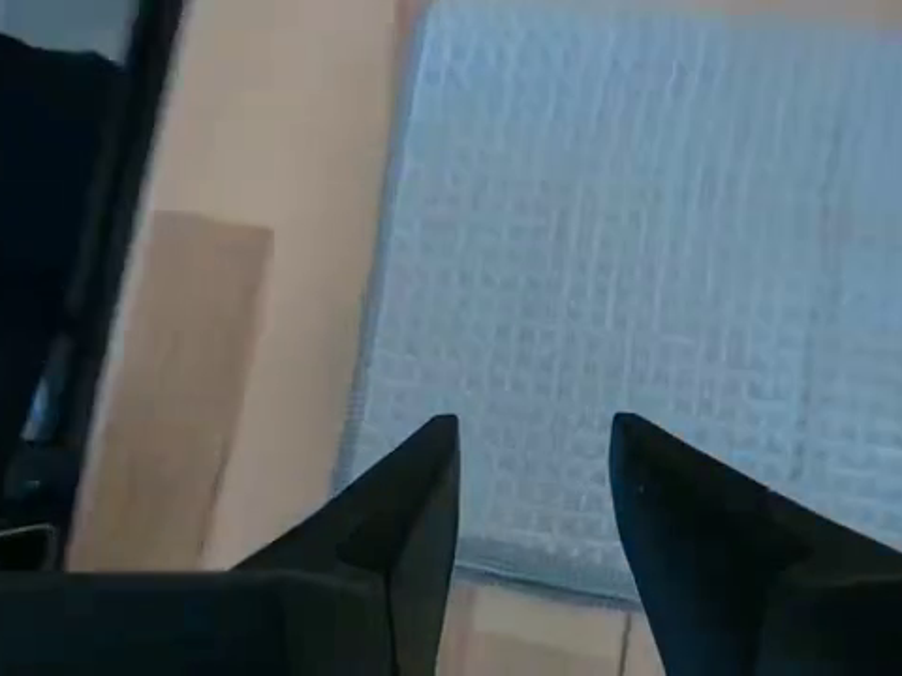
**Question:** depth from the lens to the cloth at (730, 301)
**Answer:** ~173 mm.

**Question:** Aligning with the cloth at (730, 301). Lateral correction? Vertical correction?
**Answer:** 60 mm right, 6 mm up.

